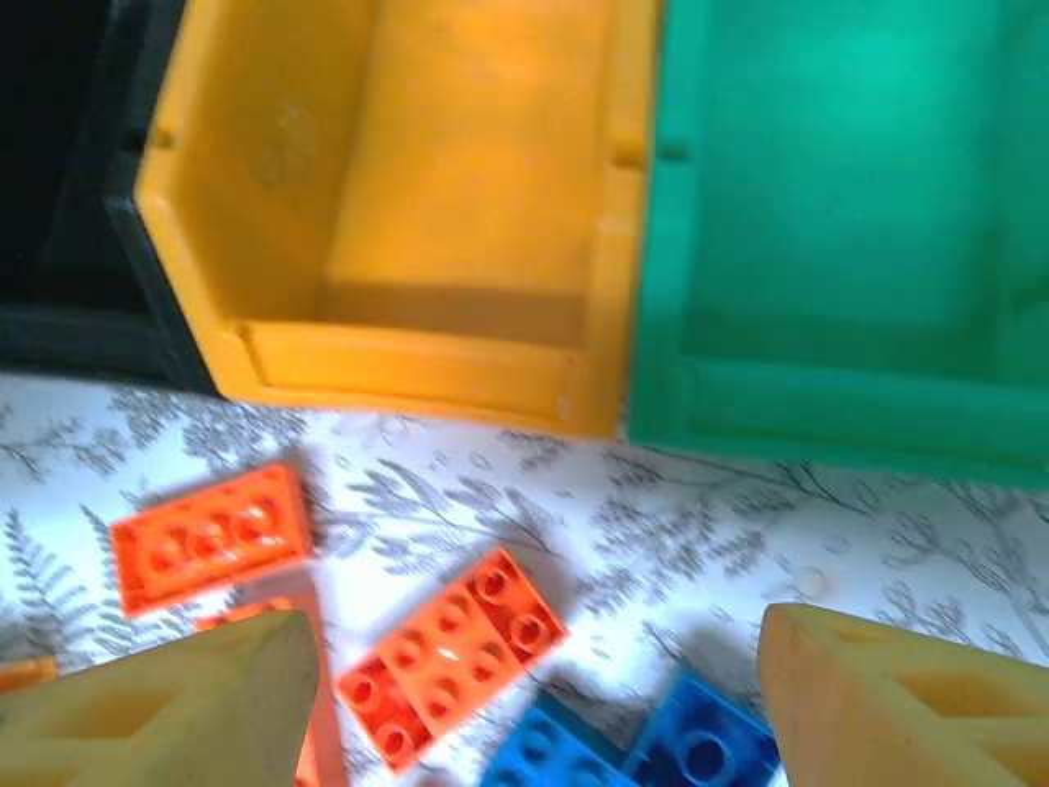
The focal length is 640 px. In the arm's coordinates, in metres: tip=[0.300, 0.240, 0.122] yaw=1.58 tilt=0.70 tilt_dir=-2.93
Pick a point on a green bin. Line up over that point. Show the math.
Green bin: pixel (836, 230)
Spot straight below the gripper: (594, 592)
Offset right in the image ≈ 0.083 m
Offset up in the image ≈ 0.109 m
Image right, in the arm's axes = (cos(yaw), sin(yaw)) = (cos(1.58), sin(1.58)) = (-0.009, 1.000)
Image up, in the arm's axes = (-sin(yaw), cos(yaw)) = (-1.000, -0.009)
Move = offset right * image right + offset up * image up = 0.083 * (-0.009, 1.000) + 0.109 * (-1.000, -0.009) = (-0.110, 0.082) m
New position = tip + move = (0.300, 0.240) + (-0.110, 0.082) = (0.190, 0.322) m
Length of the move = sqrt((-0.110)^2 + 0.082^2) = 0.137 m
Lined up before the move (within 0.02 m)? 0.137 >= 0.02, so no
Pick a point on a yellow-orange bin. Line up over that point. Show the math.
Yellow-orange bin: pixel (412, 182)
Spot straight below the gripper: (594, 592)
Offset right in the image ≈ -0.059 m
Offset up in the image ≈ 0.142 m
Image right, in the arm's axes = (cos(yaw), sin(yaw)) = (cos(1.58), sin(1.58)) = (-0.009, 1.000)
Image up, in the arm's axes = (-sin(yaw), cos(yaw)) = (-1.000, -0.009)
Move = offset right * image right + offset up * image up = -0.059 * (-0.009, 1.000) + 0.142 * (-1.000, -0.009) = (-0.141, -0.060) m
New position = tip + move = (0.300, 0.240) + (-0.141, -0.060) = (0.159, 0.180) m
Length of the move = sqrt((-0.141)^2 + (-0.060)^2) = 0.153 m
Lined up before the move (within 0.02 m)? 0.153 >= 0.02, so no
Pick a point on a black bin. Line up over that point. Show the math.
Black bin: pixel (66, 164)
Spot straight below the gripper: (594, 592)
Offset right in the image ≈ -0.202 m
Offset up in the image ≈ 0.165 m
Image right, in the arm's axes = (cos(yaw), sin(yaw)) = (cos(1.58), sin(1.58)) = (-0.009, 1.000)
Image up, in the arm's axes = (-sin(yaw), cos(yaw)) = (-1.000, -0.009)
Move = offset right * image right + offset up * image up = -0.202 * (-0.009, 1.000) + 0.165 * (-1.000, -0.009) = (-0.163, -0.203) m
New position = tip + move = (0.300, 0.240) + (-0.163, -0.203) = (0.137, 0.037) m
Length of the move = sqrt((-0.163)^2 + (-0.203)^2) = 0.260 m
Lined up before the move (within 0.02 m)? 0.260 >= 0.02, so no
